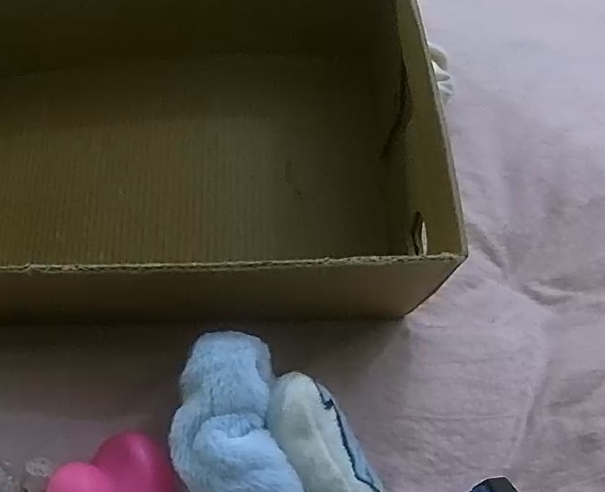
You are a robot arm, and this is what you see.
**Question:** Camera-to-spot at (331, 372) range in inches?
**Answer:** 10.1 inches

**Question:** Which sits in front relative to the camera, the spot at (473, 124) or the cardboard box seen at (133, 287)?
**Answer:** The cardboard box seen at (133, 287)

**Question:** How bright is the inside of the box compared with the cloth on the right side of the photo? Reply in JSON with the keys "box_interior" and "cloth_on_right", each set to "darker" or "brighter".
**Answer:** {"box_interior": "darker", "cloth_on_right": "brighter"}

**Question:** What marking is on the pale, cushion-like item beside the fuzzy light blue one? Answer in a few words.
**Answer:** Dark blue lines

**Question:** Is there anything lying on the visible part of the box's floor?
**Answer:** No, the part of the box's floor that can be seen is empty.

